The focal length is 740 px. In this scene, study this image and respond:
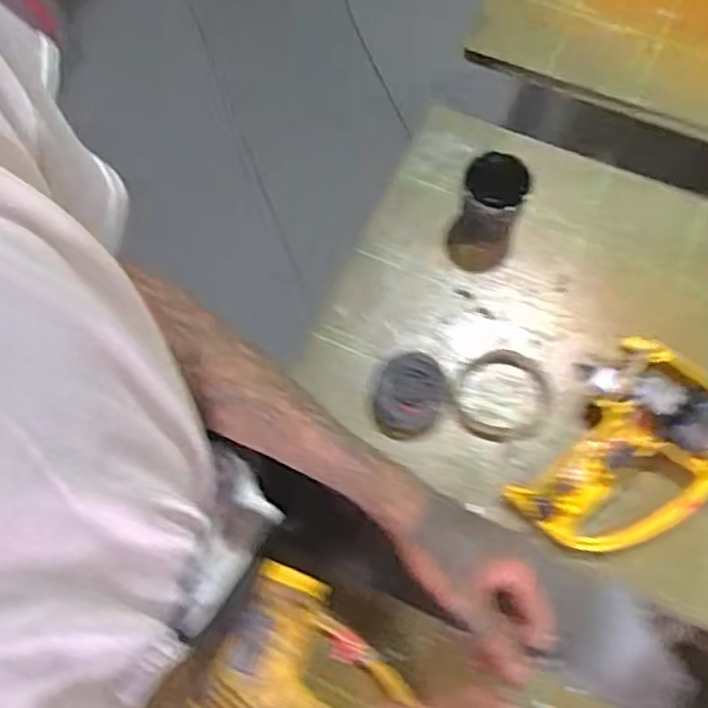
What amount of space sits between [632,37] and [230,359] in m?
0.644

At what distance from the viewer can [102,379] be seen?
337mm

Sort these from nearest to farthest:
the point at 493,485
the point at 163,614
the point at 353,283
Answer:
the point at 163,614, the point at 493,485, the point at 353,283

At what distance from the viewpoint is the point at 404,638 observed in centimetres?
60.9

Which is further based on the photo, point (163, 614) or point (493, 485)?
point (493, 485)

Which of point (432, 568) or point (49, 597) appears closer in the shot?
point (49, 597)

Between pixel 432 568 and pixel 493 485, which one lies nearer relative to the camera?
pixel 432 568

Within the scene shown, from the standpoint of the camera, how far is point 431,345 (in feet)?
2.335

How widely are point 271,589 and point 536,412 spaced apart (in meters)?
0.284

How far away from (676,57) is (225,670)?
794mm

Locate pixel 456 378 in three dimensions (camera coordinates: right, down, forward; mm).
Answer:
(97, 23, 699)

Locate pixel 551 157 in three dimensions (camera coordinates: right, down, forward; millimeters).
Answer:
(208, -207, 780)

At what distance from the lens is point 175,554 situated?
0.442 meters

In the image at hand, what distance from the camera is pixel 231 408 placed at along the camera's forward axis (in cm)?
51.1

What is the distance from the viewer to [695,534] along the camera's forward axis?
25.07 inches

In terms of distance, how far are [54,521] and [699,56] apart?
0.853m

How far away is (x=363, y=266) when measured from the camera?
742 mm

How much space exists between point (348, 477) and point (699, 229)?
0.470m

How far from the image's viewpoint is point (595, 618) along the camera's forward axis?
3.692 feet

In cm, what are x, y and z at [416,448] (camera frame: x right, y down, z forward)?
(5.8, 8.7, 67.8)

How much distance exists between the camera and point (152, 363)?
0.395 m

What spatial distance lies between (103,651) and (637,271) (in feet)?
1.928

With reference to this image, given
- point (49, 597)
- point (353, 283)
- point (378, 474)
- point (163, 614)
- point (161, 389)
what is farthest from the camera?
point (353, 283)
